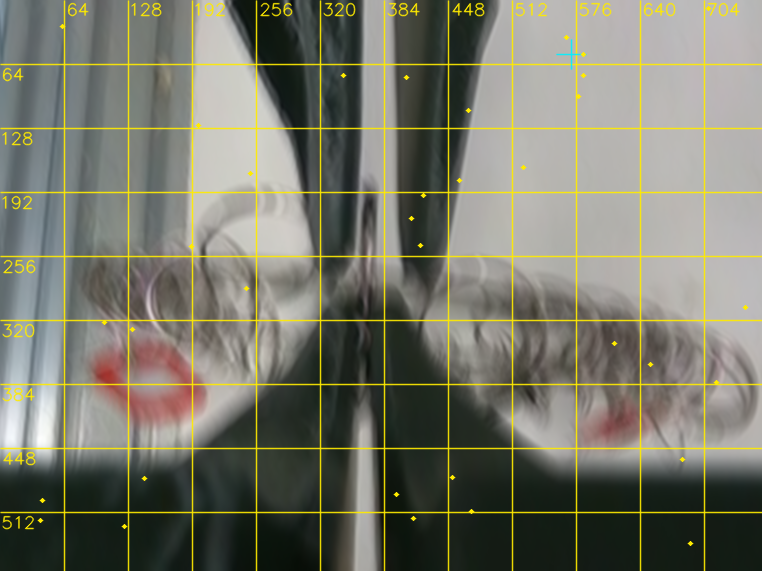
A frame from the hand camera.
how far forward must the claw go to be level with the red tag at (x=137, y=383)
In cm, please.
I'd say 8 cm.
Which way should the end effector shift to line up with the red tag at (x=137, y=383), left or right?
I'm going with left.
